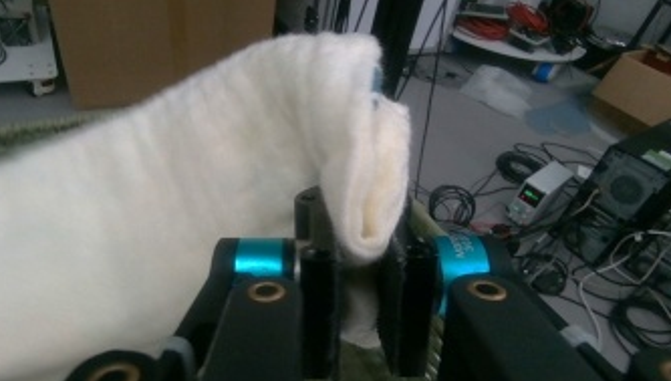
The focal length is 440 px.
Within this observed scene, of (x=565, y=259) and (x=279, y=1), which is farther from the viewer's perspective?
(x=279, y=1)

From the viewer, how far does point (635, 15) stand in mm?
2666

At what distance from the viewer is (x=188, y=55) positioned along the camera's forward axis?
166.3 centimetres

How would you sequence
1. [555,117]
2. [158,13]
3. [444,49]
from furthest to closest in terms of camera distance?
[444,49] → [555,117] → [158,13]

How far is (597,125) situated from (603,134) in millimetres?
76

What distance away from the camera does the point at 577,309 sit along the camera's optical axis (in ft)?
4.191

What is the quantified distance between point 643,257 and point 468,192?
53.4 centimetres

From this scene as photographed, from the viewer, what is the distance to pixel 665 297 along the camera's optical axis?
134.5cm

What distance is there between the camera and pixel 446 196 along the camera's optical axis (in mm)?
1548

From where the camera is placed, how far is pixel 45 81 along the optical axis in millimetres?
1518

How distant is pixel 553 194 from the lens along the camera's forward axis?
1419 mm

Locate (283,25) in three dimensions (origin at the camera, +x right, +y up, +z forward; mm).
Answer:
(-259, 804, 2147)

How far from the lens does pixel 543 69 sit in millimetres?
2494

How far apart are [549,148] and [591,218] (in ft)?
2.302

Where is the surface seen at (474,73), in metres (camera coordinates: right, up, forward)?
(0.706, 0.597, 2.320)

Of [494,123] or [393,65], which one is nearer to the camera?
[393,65]

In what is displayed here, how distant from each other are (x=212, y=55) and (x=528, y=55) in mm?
1652
